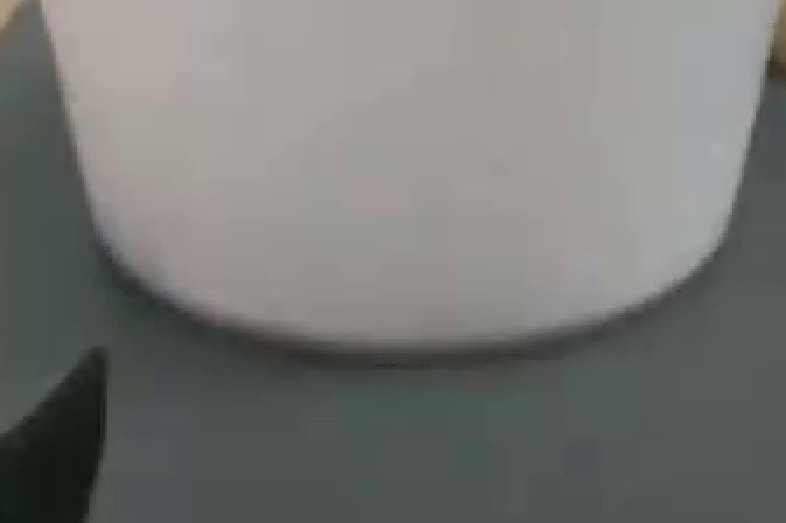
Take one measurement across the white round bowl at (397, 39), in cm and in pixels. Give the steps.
Physical size ≈ 17.7 cm
Edges: (47, 39), (770, 39)
Size in pixels = 770 - 47 = 723 px
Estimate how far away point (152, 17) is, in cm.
24.1
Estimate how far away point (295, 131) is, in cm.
24.4
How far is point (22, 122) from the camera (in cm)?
40.0
